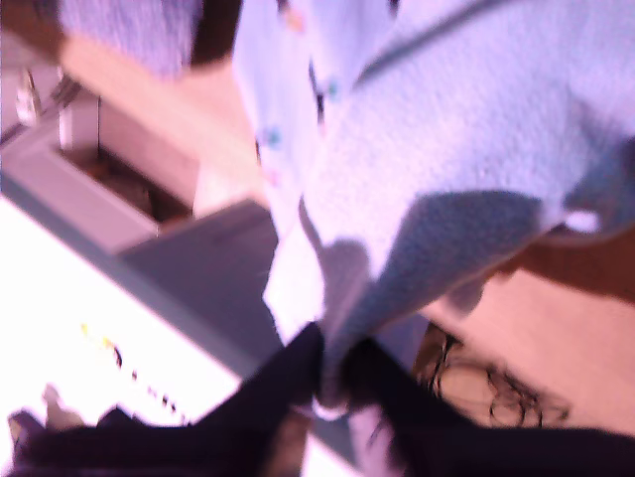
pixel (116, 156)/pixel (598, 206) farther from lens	Pixel (116, 156)
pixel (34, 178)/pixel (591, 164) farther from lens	Pixel (34, 178)
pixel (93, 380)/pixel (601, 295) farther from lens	Pixel (93, 380)
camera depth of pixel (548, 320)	7 inches
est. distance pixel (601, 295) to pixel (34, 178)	63 inches
